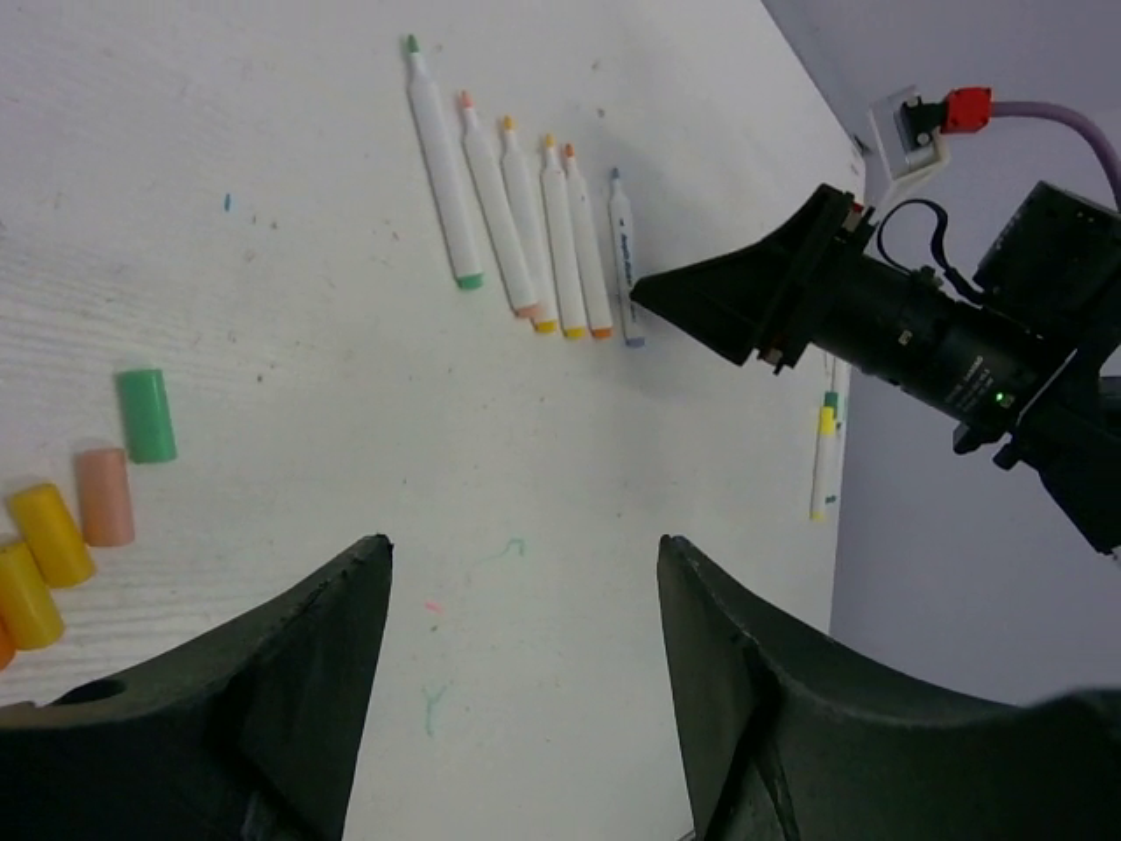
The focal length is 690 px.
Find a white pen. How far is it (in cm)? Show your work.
Location: (426, 100)
Opposite edges: (411, 35), (473, 287)
Span in pixels = √((473 - 411)² + (287 - 35)²) = 260 px
True span ≈ 11.2 cm
Depth = focal length · true span / span in pixels = 690 · 11.2 / 260 = 29.7 cm
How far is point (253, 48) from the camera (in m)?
0.247
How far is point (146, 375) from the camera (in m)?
0.218
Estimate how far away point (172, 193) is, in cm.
22.8
